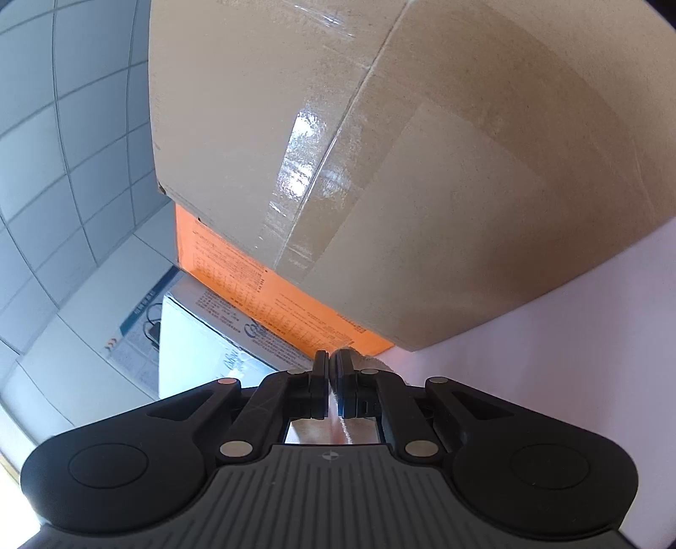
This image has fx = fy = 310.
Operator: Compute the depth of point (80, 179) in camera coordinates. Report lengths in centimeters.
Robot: 170
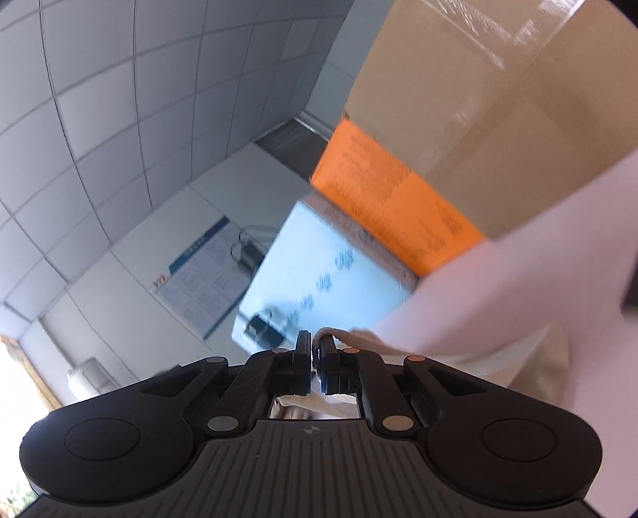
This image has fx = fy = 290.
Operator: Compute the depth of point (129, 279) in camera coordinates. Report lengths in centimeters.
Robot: 249
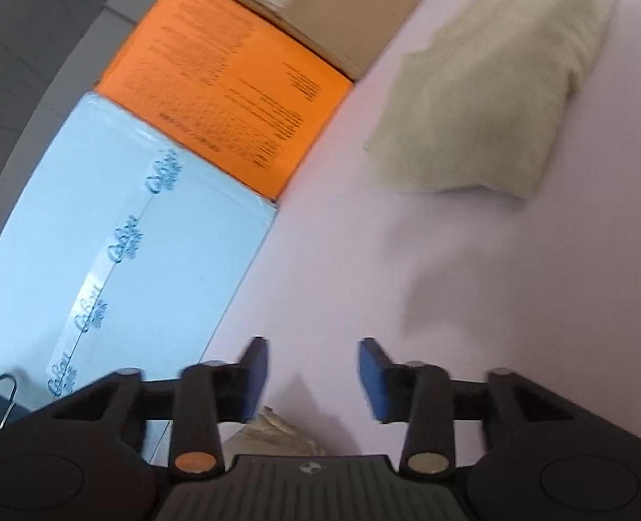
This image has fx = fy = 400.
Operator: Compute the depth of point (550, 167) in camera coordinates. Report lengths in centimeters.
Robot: 14
